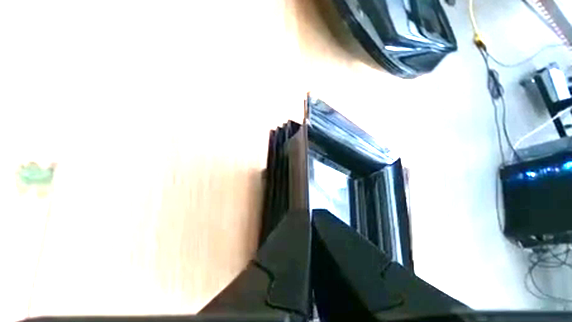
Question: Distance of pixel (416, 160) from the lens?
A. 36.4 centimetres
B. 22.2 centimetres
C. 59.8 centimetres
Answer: B.

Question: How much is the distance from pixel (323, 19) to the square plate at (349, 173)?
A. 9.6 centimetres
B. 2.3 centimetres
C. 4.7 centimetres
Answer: A.

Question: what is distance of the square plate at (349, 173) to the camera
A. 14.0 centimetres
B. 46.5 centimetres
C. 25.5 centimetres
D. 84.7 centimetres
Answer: A.

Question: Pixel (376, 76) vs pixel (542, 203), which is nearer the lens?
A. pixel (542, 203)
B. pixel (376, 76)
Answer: B.

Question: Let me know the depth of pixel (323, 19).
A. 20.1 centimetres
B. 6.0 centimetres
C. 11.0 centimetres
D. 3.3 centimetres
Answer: A.

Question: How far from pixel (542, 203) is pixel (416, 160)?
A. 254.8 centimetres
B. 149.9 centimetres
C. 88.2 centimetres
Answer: A.

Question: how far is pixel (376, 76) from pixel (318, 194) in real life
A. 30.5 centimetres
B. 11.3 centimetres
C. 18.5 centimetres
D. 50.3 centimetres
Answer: B.

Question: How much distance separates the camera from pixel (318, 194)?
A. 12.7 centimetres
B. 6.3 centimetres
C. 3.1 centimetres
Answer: A.

